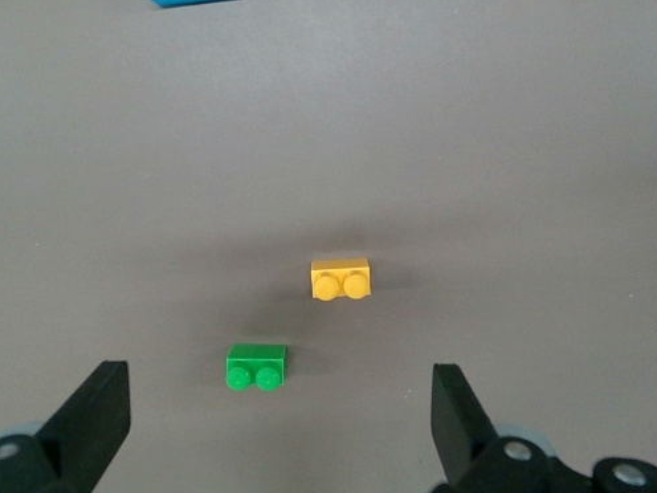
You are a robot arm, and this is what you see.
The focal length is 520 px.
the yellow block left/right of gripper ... right
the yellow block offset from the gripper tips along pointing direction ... 38.8 cm
